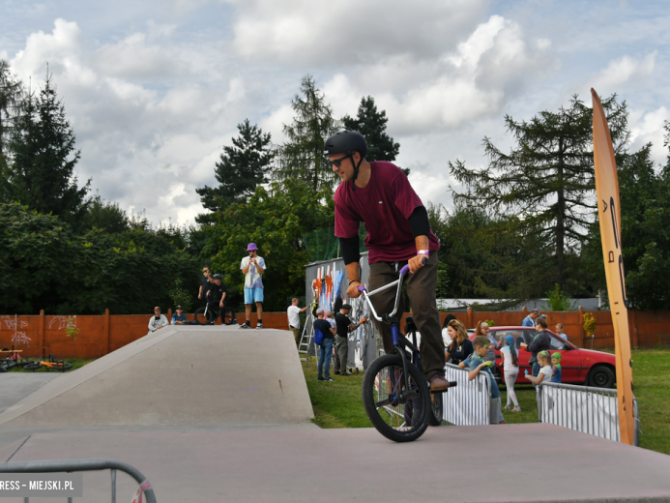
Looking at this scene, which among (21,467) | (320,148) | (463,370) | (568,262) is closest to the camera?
(21,467)

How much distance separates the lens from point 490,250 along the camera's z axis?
35.4 meters

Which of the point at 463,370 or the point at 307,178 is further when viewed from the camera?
the point at 307,178

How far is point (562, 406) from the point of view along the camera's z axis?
6948 mm

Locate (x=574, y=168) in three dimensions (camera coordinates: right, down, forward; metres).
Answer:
(13.65, -4.71, 33.78)

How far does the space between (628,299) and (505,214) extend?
8.58 meters

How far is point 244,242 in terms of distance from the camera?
124ft

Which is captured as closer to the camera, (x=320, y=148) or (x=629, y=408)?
(x=629, y=408)

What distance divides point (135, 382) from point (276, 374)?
7.53 feet

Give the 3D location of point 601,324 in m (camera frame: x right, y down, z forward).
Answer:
(12.05, 3.29, 26.77)

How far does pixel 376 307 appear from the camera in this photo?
4512 millimetres

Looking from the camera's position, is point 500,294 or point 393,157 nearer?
point 500,294

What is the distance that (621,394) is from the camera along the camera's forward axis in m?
5.69

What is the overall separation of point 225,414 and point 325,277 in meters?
12.4

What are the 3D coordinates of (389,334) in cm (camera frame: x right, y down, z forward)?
(42, 63, 457)

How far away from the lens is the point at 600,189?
6041 mm

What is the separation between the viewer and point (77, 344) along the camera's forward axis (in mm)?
23988

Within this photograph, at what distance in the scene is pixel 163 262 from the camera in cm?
3561

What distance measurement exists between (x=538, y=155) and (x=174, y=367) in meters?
29.1

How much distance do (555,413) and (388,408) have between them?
349cm

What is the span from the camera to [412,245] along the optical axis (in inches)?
181

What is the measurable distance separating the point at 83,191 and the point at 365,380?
42224 millimetres

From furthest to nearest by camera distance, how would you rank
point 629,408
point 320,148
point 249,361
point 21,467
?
point 320,148, point 249,361, point 629,408, point 21,467
